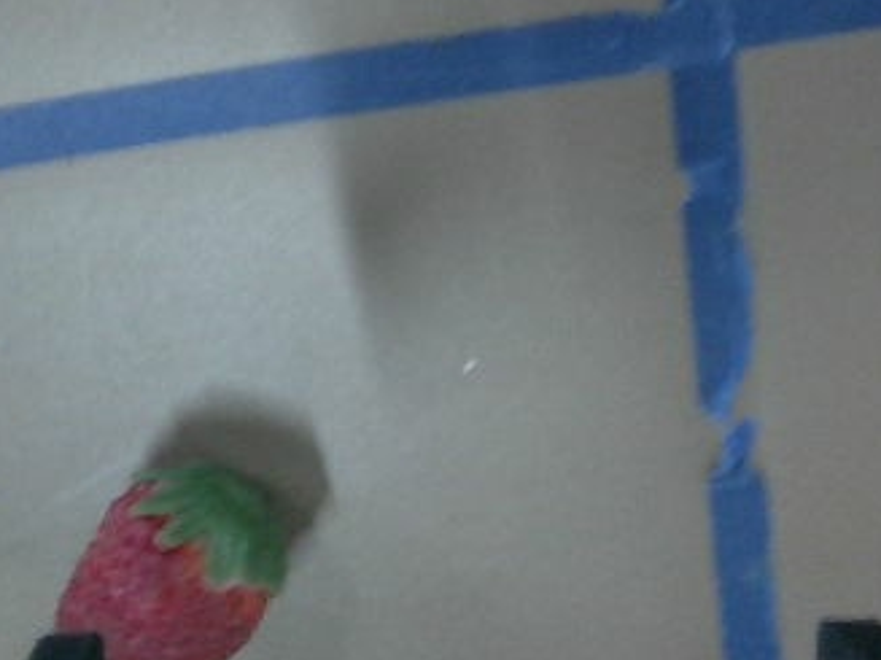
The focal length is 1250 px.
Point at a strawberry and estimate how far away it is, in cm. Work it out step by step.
Pixel: (179, 575)
Endpoints: (101, 526), (260, 622)
Size in the image = √((260 - 101)² + (622 - 526)²) = 186 px
Physical size ≈ 3.1 cm
Distance from the camera = focal length · physical size / size in the image = 1250 · 3.1 / 186 = 20.8 cm
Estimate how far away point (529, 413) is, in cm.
20.4
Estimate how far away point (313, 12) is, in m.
0.190
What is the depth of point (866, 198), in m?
0.188
